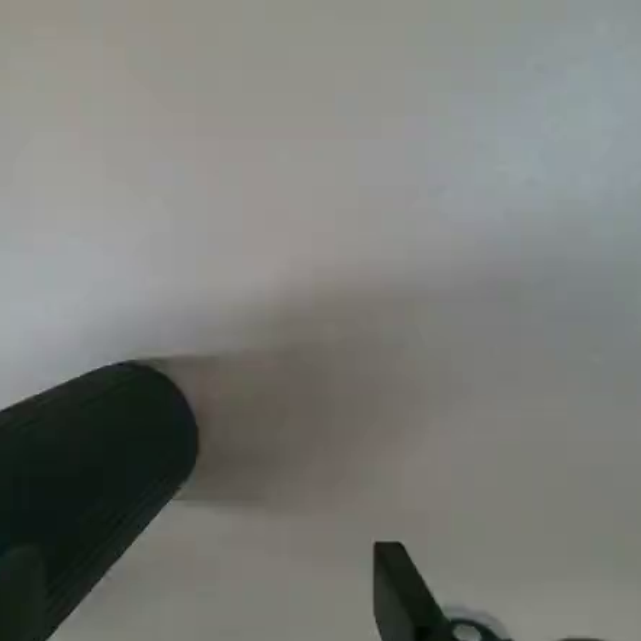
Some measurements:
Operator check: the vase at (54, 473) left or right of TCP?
left
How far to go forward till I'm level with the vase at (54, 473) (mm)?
approximately 81 millimeters
